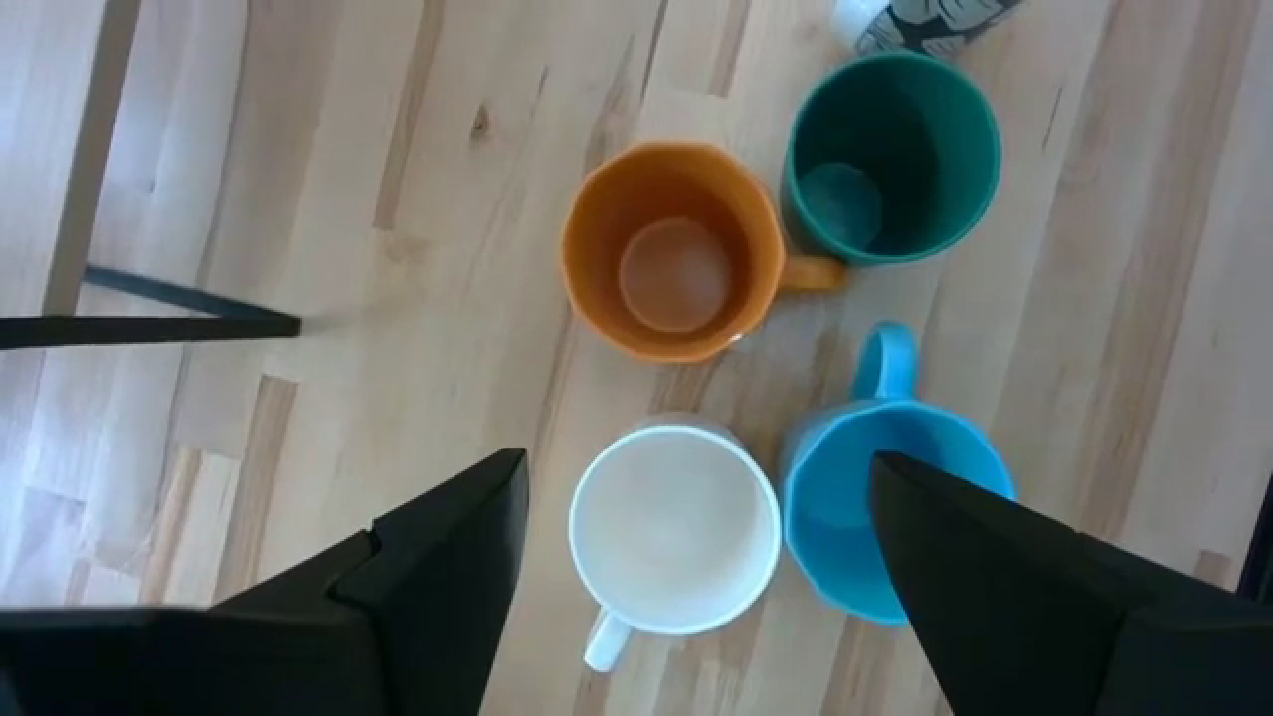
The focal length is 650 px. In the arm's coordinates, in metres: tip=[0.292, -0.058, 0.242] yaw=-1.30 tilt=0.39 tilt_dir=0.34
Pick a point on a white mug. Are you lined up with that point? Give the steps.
White mug: at (677, 528)
Where the gripper would land: (679, 425)
Gap right in the image ≈ 0.000 m
Gap up in the image ≈ -0.055 m
Image right, in the arm's axes = (cos(yaw), sin(yaw)) = (cos(-1.30), sin(-1.30)) = (0.267, -0.964)
Image up, in the arm's axes = (-sin(yaw), cos(yaw)) = (0.964, 0.267)
Move = gap right * image right + gap up * image up = 0.000 * (0.267, -0.964) + (-0.055) * (0.964, 0.267) = (-0.053, -0.015) m
Goal = tip + move = (0.292, -0.058) + (-0.053, -0.015) = (0.239, -0.073) m
Length of the move = sqrt((-0.053)^2 + (-0.015)^2) = 0.055 m
Lined up (within 0.02 m)? 0.055 >= 0.02, so no
